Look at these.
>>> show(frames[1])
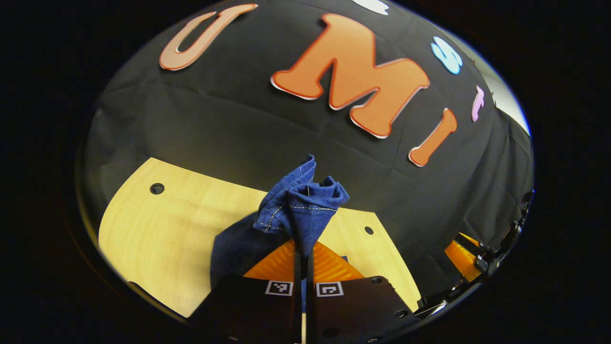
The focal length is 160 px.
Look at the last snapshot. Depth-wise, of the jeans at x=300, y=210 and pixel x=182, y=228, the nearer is the jeans at x=300, y=210.
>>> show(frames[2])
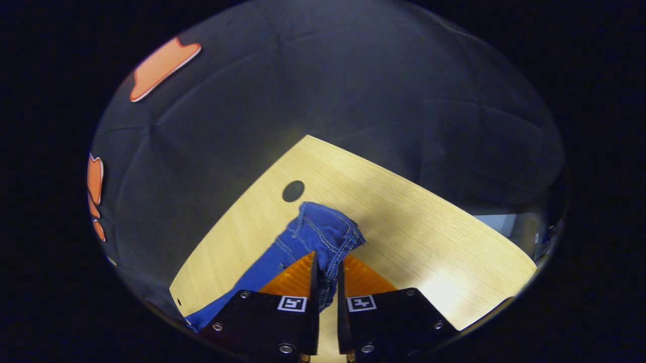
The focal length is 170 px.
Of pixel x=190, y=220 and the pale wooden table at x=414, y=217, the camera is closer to the pale wooden table at x=414, y=217.
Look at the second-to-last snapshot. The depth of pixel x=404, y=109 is 33.8cm.
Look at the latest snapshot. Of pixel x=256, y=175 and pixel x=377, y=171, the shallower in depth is pixel x=377, y=171.
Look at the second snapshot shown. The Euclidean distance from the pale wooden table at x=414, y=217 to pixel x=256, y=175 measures 39.2cm.
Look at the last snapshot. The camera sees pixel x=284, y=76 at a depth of 30.6cm.
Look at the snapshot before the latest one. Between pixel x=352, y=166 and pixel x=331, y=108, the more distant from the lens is pixel x=352, y=166.
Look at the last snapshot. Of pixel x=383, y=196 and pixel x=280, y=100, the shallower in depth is pixel x=383, y=196.
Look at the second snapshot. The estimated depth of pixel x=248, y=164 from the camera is 39.6cm.
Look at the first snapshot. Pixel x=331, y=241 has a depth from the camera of 49.8cm.
